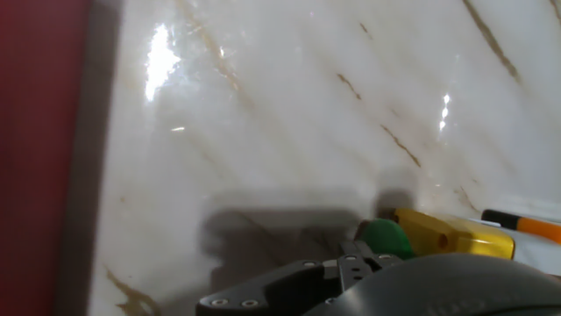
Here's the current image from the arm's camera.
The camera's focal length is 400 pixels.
[request] The housing seen at <456, 233> and the board seen at <39, 158>: distance?
[reply] It comes to 20.6cm.
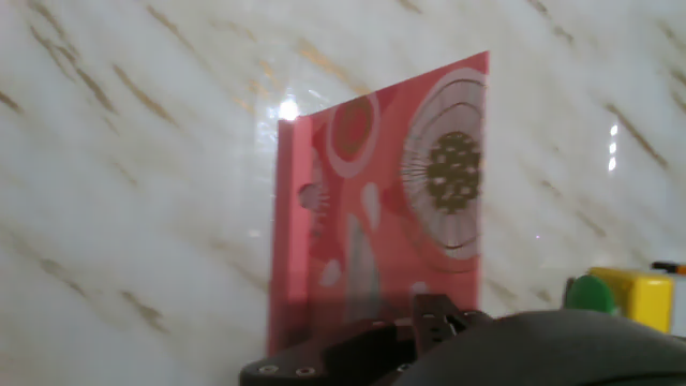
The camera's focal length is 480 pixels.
[request] Point <189, 277> and point <566, 113>: distance?
[reply] It comes to 38.0cm.
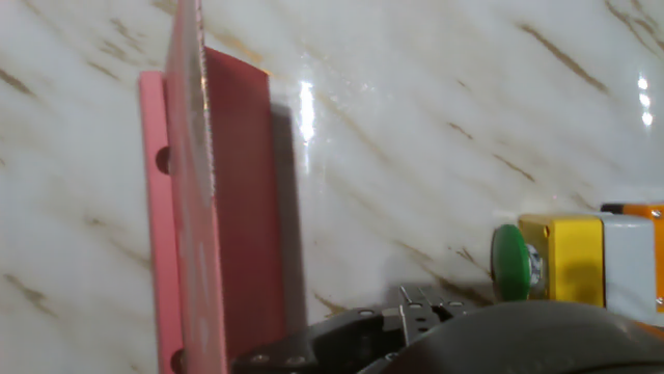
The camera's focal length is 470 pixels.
[request] The round cap seen at <510, 263> and the box seen at <565, 259>: distance?
[reply] It comes to 4.0cm.
